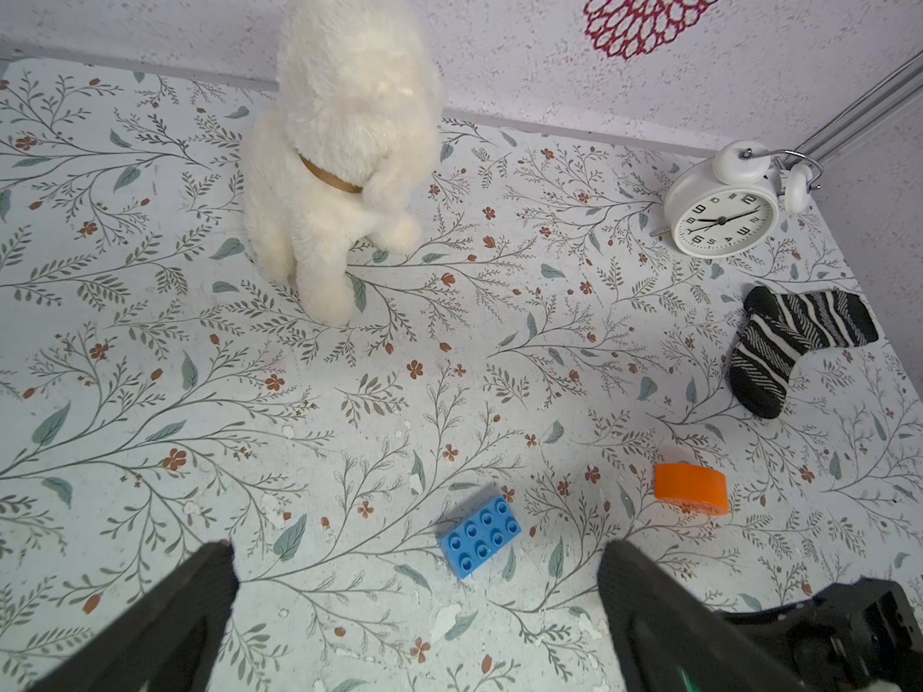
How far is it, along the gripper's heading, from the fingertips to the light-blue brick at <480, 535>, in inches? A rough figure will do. ~6 inches
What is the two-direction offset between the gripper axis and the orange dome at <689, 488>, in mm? Right: 250 millimeters / down: 193 millimeters
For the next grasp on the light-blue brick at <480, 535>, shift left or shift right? Right
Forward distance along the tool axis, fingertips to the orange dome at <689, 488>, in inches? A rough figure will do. ~8 inches
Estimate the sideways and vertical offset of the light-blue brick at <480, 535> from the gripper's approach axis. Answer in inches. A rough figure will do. Right: 2 inches / down: 7 inches
